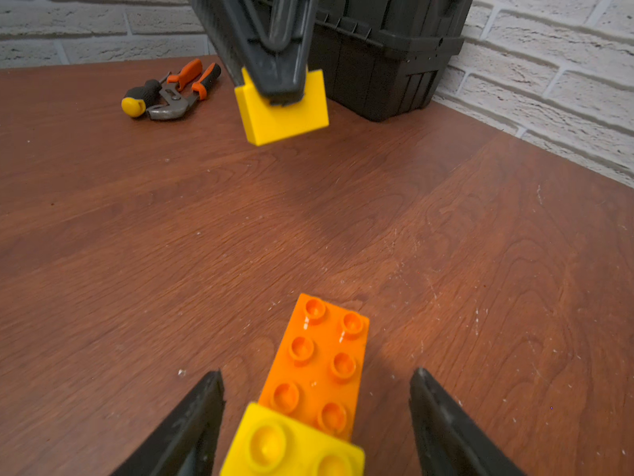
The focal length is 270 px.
[request] how far is the spot at pixel (578,84) from the spot at pixel (275,380) in real life
[reply] around 59.8 centimeters
[request] how far is the spot at pixel (94,155) from the spot at pixel (591,112) in real life
[reply] around 67.6 centimeters
[request] how far is the spot at pixel (502,292) from the spot at pixel (515,108) in real life
[reply] around 41.4 centimeters
